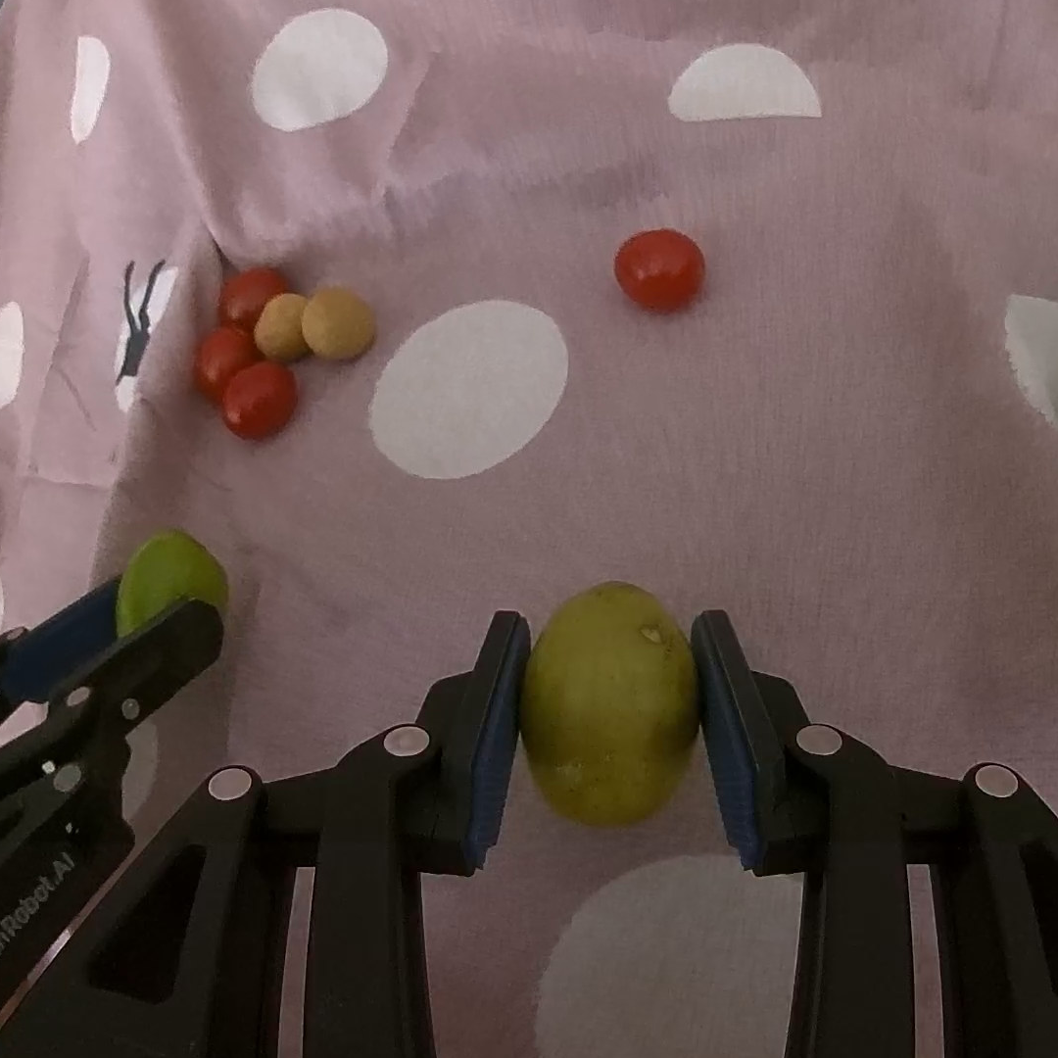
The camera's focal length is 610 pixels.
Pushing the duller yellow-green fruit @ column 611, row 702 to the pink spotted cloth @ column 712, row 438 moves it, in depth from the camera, farther
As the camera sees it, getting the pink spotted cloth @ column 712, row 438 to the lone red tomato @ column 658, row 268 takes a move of 1.4 cm left, 5.3 cm up and 1.1 cm forward.
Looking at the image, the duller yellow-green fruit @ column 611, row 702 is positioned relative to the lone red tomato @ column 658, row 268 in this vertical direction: down.
